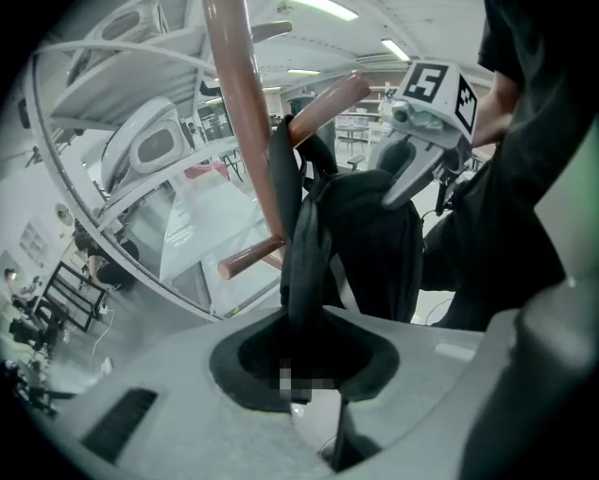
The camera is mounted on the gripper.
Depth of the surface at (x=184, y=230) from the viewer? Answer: around 28.8 in
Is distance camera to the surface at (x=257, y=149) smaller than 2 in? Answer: no
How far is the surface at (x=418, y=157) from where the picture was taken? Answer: around 4.9 in
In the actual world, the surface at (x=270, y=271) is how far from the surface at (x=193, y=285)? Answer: around 23.9 in
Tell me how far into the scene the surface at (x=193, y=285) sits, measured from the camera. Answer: around 35.5 in
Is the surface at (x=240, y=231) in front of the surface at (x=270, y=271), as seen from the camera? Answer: yes
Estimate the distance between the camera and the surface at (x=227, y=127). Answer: around 14.7 in
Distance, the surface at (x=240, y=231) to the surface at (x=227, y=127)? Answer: around 17.2 in
